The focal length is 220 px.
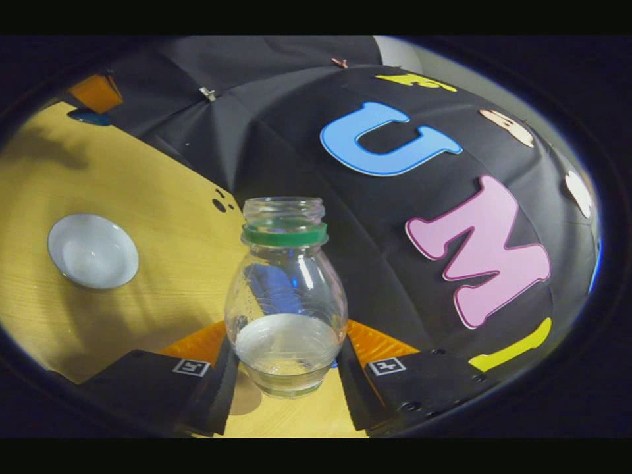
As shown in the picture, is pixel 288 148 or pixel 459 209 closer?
pixel 459 209

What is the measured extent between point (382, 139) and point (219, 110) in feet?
1.521

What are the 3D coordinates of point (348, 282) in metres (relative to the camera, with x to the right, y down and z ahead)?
(0.076, 0.117, 0.464)

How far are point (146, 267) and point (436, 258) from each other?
19.94 inches

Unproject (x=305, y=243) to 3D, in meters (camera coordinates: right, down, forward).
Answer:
(-0.004, 0.003, 0.081)

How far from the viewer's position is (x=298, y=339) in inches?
3.30

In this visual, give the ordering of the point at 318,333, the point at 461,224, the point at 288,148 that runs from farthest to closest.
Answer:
the point at 288,148 > the point at 461,224 > the point at 318,333

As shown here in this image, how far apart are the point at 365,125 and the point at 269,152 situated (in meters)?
0.278

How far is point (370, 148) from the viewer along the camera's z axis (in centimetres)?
47.0

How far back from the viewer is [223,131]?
498 millimetres

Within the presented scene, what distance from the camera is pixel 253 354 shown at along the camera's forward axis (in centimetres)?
8.3

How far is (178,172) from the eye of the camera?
371 mm

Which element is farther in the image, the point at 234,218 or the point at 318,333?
the point at 234,218

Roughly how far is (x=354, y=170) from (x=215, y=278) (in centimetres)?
40.6

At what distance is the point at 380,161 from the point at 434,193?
0.499ft

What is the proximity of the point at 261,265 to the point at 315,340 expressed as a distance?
4.6 centimetres

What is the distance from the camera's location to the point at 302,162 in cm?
52.3

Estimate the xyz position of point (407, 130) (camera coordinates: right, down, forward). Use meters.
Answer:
(0.249, -0.310, 0.442)

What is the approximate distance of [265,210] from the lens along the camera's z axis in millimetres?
77

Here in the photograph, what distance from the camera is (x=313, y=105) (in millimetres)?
460

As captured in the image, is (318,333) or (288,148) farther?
(288,148)

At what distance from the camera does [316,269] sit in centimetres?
8.8

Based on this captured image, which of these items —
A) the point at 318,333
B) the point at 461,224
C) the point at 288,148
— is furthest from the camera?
the point at 288,148
